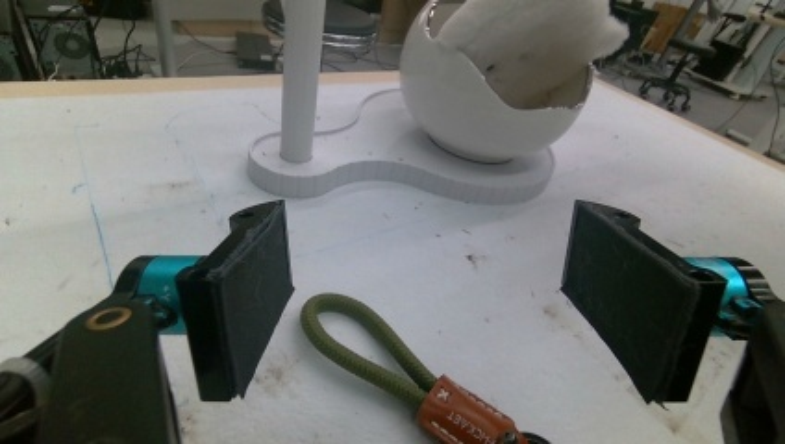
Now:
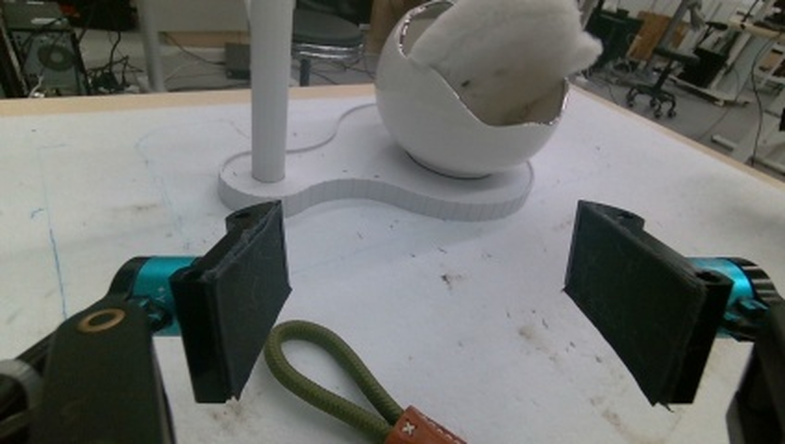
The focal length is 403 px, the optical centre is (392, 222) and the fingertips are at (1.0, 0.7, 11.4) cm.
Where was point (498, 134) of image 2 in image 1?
[523, 117]
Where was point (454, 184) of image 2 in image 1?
[476, 168]
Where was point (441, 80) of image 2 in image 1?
[469, 63]
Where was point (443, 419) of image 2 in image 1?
[474, 389]
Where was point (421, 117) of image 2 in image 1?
[447, 100]
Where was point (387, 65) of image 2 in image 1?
[413, 49]
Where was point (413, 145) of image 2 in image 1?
[437, 128]
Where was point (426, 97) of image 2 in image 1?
[453, 80]
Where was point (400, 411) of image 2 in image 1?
[434, 379]
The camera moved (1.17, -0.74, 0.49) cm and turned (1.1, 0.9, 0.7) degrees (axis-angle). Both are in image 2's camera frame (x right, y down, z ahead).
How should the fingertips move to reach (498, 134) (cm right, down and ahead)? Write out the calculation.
Same point in image 1: (523, 117)
Lens distortion: small
With the camera's turn undone = (523, 117) rotated by (-1.1, -0.9, -0.7) degrees = (514, 124)
Disparity in x = 514 - 498 = 16 px
Pixels from centre = 514 - 392 = 122 px
Depth = (focal length × move right - pixels from centre × move ahead) / disparity = (403 × 1.17 - 122 × 0.49) / 16 = (471.51 - 59.78) / 16 = 411.73 / 16 = 25.7 cm
Right of the camera = (x - centre x) × depth / focal length = (498 - 392) × 25.7 / 403 = 6.8 cm
Down from the camera = (y - centre y) × depth / focal length = (134 - 222) × 25.7 / 403 = -5.6 cm
From the fingertips = (right, down, depth) - fingertips = (6.8, -5.6, 25.7) - (1.0, 0.7, 11.4) = (5.8, -6.3, 14.3) cm
Is that point where the fingertips would close? no
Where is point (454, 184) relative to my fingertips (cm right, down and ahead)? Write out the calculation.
Same point in image 1: (476, 168)
Lens distortion: small
With the camera's turn undone = (476, 168) rotated by (-1.1, -0.9, -0.7) degrees = (469, 175)
Disparity in x = 469 - 454 = 15 px
Pixels from centre = 469 - 392 = 77 px
Depth = (focal length × move right - pixels from centre × move ahead) / disparity = (403 × 1.17 - 77 × 0.49) / 15 = (471.51 - 37.73) / 15 = 433.78 / 15 = 28.9 cm
Right of the camera = (x - centre x) × depth / focal length = (454 - 392) × 28.9 / 403 = 4.4 cm
Down from the camera = (y - centre y) × depth / focal length = (184 - 222) × 28.9 / 403 = -2.7 cm
From the fingertips = (right, down, depth) - fingertips = (4.4, -2.7, 28.9) - (1.0, 0.7, 11.4) = (3.4, -3.4, 17.5) cm
Is that point where the fingertips would close? no
